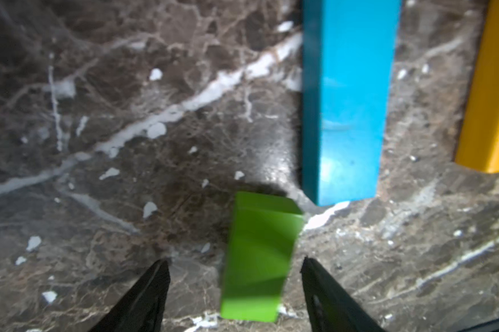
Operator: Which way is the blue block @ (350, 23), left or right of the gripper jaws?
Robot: right
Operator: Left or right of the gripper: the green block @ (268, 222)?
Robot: right
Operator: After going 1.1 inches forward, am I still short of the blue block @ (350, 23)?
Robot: no
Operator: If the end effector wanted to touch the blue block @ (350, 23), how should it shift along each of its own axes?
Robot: 1.6 inches to the right, 3.8 inches up, 0.6 inches forward
